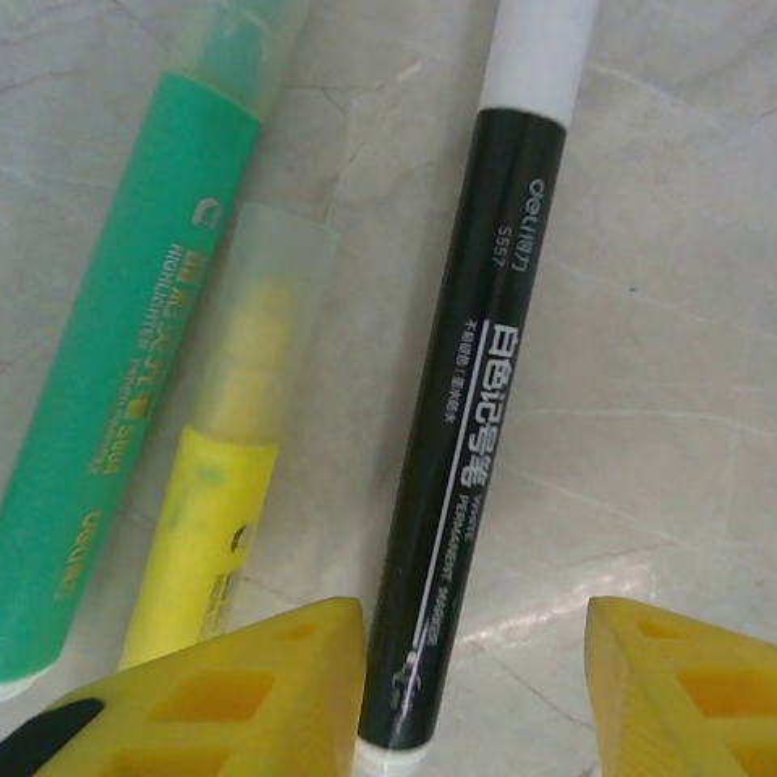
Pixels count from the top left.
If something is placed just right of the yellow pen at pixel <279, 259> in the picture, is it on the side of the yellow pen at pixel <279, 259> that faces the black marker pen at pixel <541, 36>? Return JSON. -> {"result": "yes"}
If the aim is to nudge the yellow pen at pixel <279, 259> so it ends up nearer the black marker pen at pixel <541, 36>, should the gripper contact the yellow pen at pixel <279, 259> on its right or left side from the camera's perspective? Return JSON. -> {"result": "left"}
